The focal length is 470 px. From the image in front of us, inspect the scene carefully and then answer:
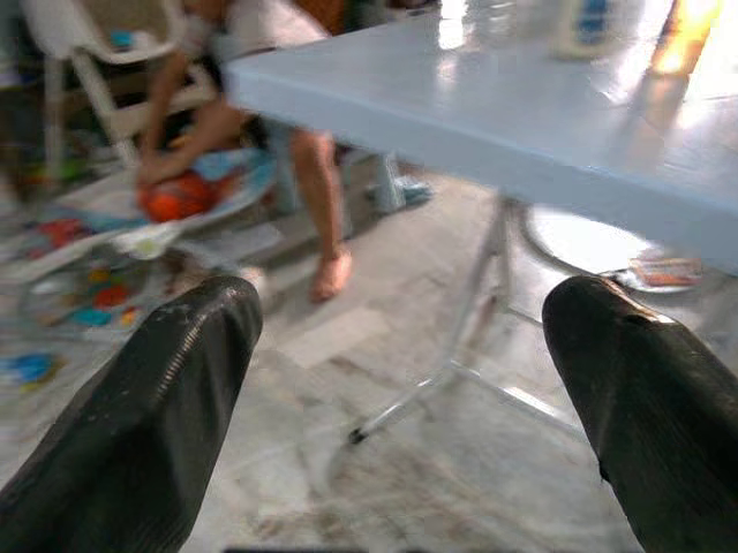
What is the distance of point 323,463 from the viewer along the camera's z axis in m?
0.90

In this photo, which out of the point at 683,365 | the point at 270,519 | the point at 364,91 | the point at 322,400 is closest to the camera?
the point at 683,365

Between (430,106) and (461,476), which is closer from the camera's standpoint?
(430,106)

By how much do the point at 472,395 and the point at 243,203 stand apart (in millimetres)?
646

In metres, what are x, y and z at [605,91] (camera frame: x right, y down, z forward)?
(0.208, -0.165, 0.416)

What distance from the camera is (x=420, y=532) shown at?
0.81 m

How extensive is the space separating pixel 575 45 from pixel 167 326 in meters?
0.54

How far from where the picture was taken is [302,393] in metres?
1.01

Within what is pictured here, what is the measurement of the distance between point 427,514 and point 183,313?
0.87 meters

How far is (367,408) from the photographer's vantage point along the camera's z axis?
0.98m

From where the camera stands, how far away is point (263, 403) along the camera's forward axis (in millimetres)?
997

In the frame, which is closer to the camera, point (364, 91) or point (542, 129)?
point (542, 129)

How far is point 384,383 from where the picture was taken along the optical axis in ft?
3.34

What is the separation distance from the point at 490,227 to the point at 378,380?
430 millimetres

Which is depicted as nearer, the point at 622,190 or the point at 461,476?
the point at 622,190

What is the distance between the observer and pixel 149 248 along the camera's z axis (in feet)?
3.20

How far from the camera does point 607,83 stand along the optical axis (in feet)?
1.41

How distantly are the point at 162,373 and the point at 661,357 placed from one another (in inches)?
2.70

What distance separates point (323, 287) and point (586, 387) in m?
1.13

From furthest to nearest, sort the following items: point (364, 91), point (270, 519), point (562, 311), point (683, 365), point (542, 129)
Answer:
point (270, 519)
point (364, 91)
point (542, 129)
point (562, 311)
point (683, 365)

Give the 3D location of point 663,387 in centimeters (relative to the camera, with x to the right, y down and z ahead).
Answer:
(4.0, 1.5, 6.4)

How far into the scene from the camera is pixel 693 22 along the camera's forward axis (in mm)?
421

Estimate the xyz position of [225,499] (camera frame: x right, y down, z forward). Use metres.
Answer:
(-0.271, 0.411, 0.862)
